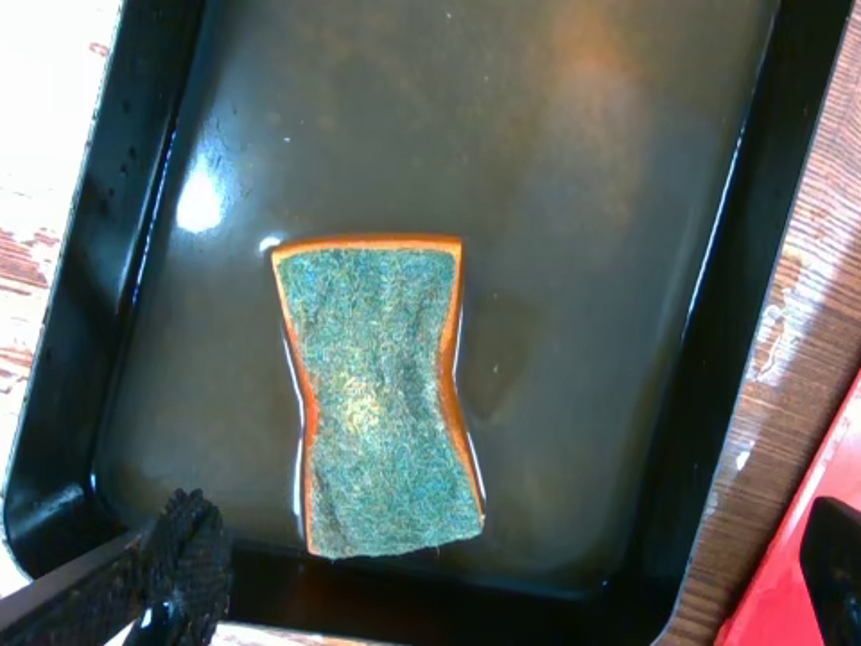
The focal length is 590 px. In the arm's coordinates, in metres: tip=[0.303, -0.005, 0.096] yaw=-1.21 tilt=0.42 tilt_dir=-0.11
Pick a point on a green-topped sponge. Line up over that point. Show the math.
Green-topped sponge: at (379, 395)
Spot straight below the gripper: (454, 412)
Offset right in the image ~ -0.021 m
Offset up in the image ~ 0.006 m
Image right, in the arm's axes = (cos(yaw), sin(yaw)) = (cos(-1.21), sin(-1.21)) = (0.353, -0.936)
Image up, in the arm's axes = (-sin(yaw), cos(yaw)) = (0.936, 0.353)
Move = offset right * image right + offset up * image up = -0.021 * (0.353, -0.936) + 0.006 * (0.936, 0.353) = (-0.002, 0.022) m
New position = tip + move = (0.303, -0.005) + (-0.002, 0.022) = (0.301, 0.017) m
Length of the move = sqrt((-0.002)**2 + 0.022**2) = 0.022 m
Lined up already (within 0.02 m)? 0.022 >= 0.02, so no
